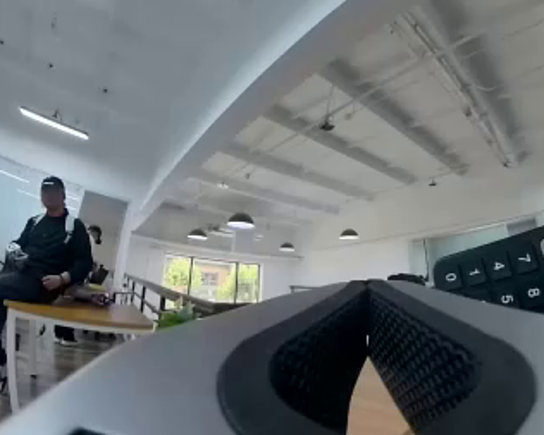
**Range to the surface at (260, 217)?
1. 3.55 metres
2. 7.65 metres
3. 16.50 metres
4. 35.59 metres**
2. 7.65 metres

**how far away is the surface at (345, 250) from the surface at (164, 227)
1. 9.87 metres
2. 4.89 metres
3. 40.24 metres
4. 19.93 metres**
2. 4.89 metres

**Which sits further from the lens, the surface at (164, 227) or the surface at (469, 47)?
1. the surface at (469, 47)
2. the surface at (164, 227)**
2. the surface at (164, 227)

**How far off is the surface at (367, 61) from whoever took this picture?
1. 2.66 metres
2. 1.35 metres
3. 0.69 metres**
1. 2.66 metres

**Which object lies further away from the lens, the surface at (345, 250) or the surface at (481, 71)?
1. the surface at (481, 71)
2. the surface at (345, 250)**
2. the surface at (345, 250)

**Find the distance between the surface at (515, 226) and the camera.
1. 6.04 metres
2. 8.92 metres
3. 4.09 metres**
3. 4.09 metres

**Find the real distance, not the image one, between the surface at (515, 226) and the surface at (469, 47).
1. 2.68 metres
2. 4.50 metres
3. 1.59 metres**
2. 4.50 metres

